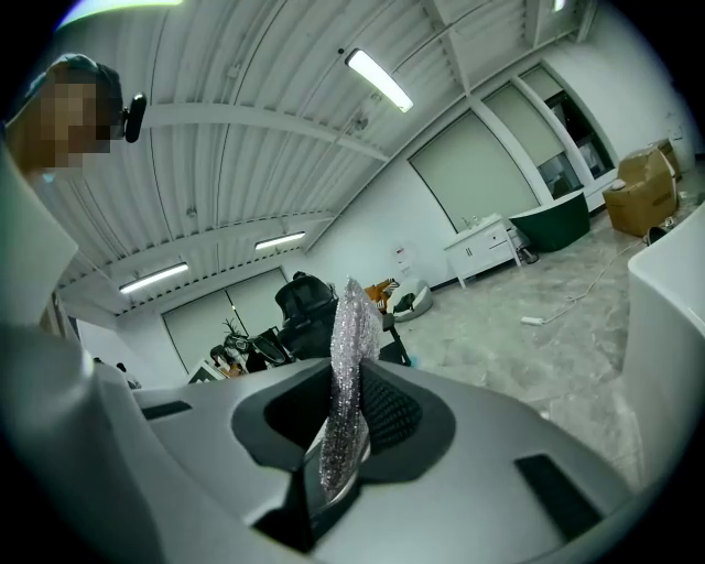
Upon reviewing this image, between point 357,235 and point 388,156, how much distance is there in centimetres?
189.6

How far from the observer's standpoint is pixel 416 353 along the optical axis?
1689mm

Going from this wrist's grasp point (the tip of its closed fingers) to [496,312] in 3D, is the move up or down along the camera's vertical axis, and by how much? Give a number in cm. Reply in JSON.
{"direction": "down", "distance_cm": 29.6}

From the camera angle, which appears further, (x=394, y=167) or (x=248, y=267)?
(x=248, y=267)

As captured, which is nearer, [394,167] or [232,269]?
[394,167]

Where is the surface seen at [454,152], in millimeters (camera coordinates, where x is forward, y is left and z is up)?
(2264, -1856, 2262)

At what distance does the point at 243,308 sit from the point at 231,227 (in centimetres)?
231.1

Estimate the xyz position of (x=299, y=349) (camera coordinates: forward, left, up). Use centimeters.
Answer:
(82.4, 27.2, -37.5)

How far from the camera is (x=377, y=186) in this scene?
3.366 m

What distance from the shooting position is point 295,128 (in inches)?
53.57

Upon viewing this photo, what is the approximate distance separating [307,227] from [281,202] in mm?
1628

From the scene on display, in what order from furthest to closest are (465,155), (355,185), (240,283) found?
(240,283) → (355,185) → (465,155)

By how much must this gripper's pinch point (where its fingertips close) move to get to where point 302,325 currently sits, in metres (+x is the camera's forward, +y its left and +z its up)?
(0.652, 0.221, -0.167)

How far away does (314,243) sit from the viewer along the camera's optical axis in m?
5.131

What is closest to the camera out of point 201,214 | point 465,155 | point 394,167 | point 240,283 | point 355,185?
point 201,214

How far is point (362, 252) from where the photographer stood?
13.461ft

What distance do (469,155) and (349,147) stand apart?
2.092m

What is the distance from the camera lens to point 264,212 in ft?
9.058

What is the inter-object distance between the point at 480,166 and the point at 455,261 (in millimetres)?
1750

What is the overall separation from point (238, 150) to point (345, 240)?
319.6 cm

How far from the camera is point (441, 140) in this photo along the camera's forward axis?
2308 millimetres

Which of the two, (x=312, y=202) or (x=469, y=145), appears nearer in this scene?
(x=469, y=145)

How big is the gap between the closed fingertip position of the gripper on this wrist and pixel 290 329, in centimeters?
77.7

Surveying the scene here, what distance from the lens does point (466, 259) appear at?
2.303 metres

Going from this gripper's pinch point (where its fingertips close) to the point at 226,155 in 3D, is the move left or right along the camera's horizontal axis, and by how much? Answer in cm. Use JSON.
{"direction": "left", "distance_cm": 137.0}

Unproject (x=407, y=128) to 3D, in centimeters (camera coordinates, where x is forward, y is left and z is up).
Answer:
(231.4, -102.2, 272.6)

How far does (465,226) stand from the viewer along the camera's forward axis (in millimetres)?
2600
